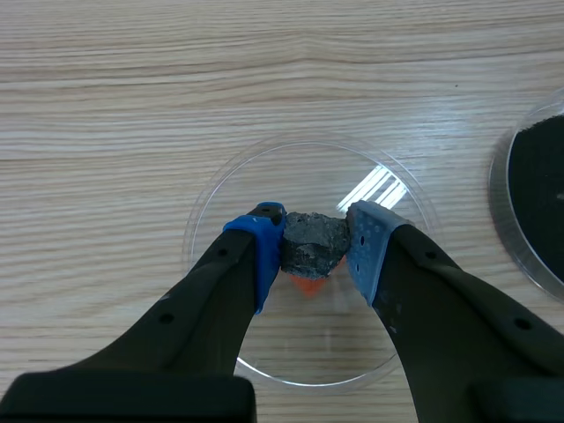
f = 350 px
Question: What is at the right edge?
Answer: A round container, dark inside

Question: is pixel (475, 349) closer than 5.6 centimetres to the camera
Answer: nope

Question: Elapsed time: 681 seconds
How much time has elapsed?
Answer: 681 seconds

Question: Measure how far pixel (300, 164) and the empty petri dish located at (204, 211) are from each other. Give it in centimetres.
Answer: I'd say 4.3 centimetres.

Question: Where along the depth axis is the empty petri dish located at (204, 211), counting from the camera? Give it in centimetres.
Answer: It's about 13.8 centimetres away.

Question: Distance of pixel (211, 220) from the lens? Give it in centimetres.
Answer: Somewhere near 13.7 centimetres.

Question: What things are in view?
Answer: A gripper with blue fingertips holding a small dark grey piece, a clear round dish, a small orange-red piece, and a round container with a dark inside, on a wood-grain surface.

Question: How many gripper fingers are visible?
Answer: There are two gripper fingers.

